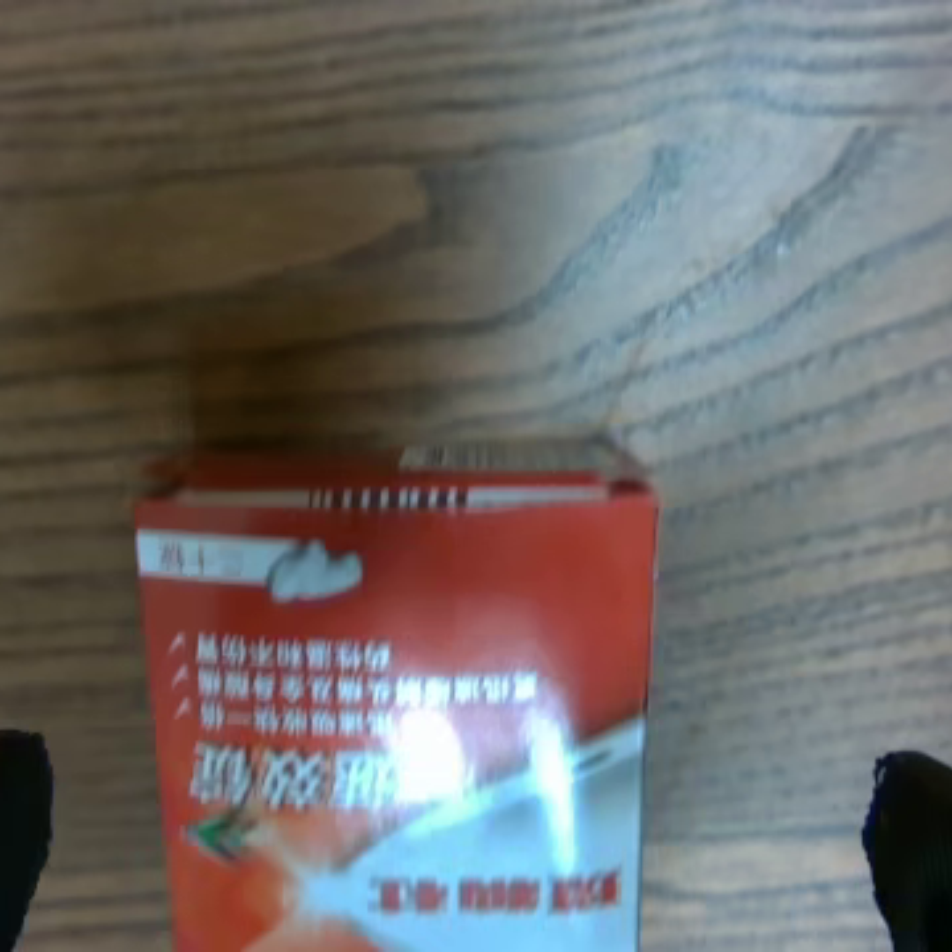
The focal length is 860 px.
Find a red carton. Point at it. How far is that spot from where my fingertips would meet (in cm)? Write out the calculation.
Where the fingertips would meet: pixel (447, 782), depth ≈ 9.5 cm
Red carton: pixel (395, 596), depth ≈ 11.3 cm
Ahead = object depth - fingertip depth = 11.3 - 9.5 = 1.8 cm
Right of the fingertips ≈ -0.7 cm
Down from the fingertips ≈ -1.8 cm
Total distance = sqrt(ahead^2 + right^2 + down^2) = sqrt(1.8^2 + (-0.7)^2 + (-1.8)^2) = 2.6 cm
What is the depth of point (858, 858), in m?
0.16
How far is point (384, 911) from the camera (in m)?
0.13
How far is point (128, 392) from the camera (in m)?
0.14
